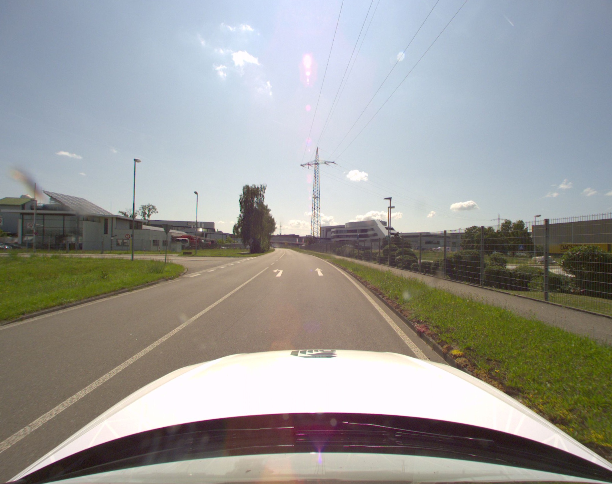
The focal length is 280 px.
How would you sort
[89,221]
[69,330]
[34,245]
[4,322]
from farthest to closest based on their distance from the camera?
[89,221], [34,245], [4,322], [69,330]

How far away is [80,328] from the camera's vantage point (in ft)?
17.6

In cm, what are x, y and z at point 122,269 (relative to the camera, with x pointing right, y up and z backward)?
(-1205, -177, -1841)

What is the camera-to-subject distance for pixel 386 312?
6.29 meters

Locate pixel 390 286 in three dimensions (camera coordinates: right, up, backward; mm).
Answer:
(2693, -1391, -8727)

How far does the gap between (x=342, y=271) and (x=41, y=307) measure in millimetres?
12914

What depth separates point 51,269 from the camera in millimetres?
16327

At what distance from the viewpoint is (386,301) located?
7.03 m

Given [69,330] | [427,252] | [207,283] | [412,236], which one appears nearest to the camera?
[69,330]

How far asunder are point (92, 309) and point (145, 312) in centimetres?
171

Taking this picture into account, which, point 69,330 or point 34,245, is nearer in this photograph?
point 69,330

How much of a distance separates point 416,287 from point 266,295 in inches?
181

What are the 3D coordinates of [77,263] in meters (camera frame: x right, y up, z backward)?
(-15.43, -1.47, -18.95)

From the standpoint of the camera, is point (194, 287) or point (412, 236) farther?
point (412, 236)

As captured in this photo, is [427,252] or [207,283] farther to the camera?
[427,252]

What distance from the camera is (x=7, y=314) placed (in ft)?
19.2

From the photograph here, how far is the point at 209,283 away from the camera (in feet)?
39.2

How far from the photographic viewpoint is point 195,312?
21.4ft

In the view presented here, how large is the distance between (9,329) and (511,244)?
12232mm

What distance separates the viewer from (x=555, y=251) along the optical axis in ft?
22.2

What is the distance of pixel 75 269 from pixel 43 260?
156 inches

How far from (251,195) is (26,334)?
175ft

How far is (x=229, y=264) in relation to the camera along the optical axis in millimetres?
24354
